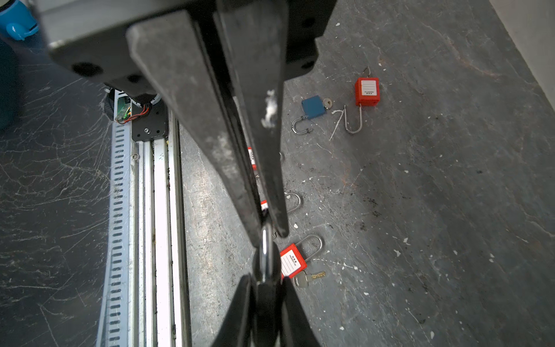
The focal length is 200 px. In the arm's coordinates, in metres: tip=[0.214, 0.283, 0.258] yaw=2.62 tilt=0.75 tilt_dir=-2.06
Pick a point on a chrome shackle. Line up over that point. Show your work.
Chrome shackle: at (266, 255)
Spot straight below the gripper: (263, 285)
Offset right in the image: about 0.002 m
Offset up in the image: about 0.014 m
Image right, in the arm's axes = (cos(yaw), sin(yaw)) = (cos(2.62), sin(2.62)) = (-0.867, 0.498)
Image up, in the arm's axes = (-sin(yaw), cos(yaw)) = (-0.498, -0.867)
Move = offset right * image right + offset up * image up = 0.002 * (-0.867, 0.498) + 0.014 * (-0.498, -0.867) = (-0.009, -0.011) m
Goal = tip + move = (0.214, 0.283) + (-0.009, -0.011) = (0.205, 0.272) m
Length of the move = sqrt((-0.009)^2 + (-0.011)^2) = 0.014 m
Already lined up (within 0.02 m)? 0.014 < 0.02, so yes
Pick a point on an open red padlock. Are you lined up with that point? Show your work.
Open red padlock: at (367, 91)
Spot straight below the gripper: (263, 285)
Offset right in the image: about 0.191 m
Offset up in the image: about 0.264 m
Image right, in the arm's axes = (cos(yaw), sin(yaw)) = (cos(2.62), sin(2.62)) = (-0.867, 0.498)
Image up, in the arm's axes = (-sin(yaw), cos(yaw)) = (-0.498, -0.867)
Move = offset right * image right + offset up * image up = 0.191 * (-0.867, 0.498) + 0.264 * (-0.498, -0.867) = (-0.297, -0.134) m
Goal = tip + move = (0.214, 0.283) + (-0.297, -0.134) = (-0.083, 0.149) m
Length of the move = sqrt((-0.297)^2 + (-0.134)^2) = 0.326 m
Lined up (within 0.02 m)? 0.326 >= 0.02, so no
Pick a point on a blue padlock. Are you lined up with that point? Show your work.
Blue padlock: at (314, 107)
Spot straight below the gripper: (263, 285)
Offset right in the image: about 0.091 m
Offset up in the image: about 0.243 m
Image right, in the arm's axes = (cos(yaw), sin(yaw)) = (cos(2.62), sin(2.62)) = (-0.867, 0.498)
Image up, in the arm's axes = (-sin(yaw), cos(yaw)) = (-0.498, -0.867)
Move = offset right * image right + offset up * image up = 0.091 * (-0.867, 0.498) + 0.243 * (-0.498, -0.867) = (-0.200, -0.165) m
Goal = tip + move = (0.214, 0.283) + (-0.200, -0.165) = (0.014, 0.118) m
Length of the move = sqrt((-0.200)^2 + (-0.165)^2) = 0.259 m
Lined up (within 0.02 m)? 0.259 >= 0.02, so no
